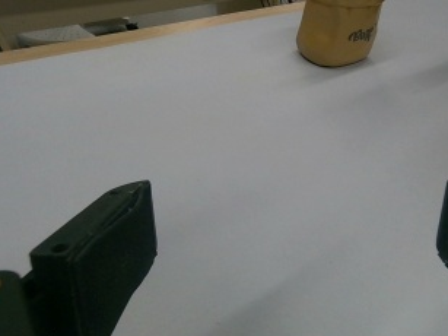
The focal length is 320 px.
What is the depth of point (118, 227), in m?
0.07
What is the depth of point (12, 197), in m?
0.19
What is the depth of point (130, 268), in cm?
7.7
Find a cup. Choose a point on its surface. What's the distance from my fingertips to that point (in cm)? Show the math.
Where the fingertips would meet: at (288, 196), depth ≈ 11.4 cm
Cup: at (339, 29), depth ≈ 30.9 cm
Forward = object depth − fingertip depth = 30.9 − 11.4 = 19.5 cm
Right of the fingertips ≈ 6.7 cm
Down from the fingertips ≈ -15.0 cm
Straight-line distance = √(forward² + right² + down²) = √(19.5² + 6.7² + (-15.0)²) = 25.5 cm
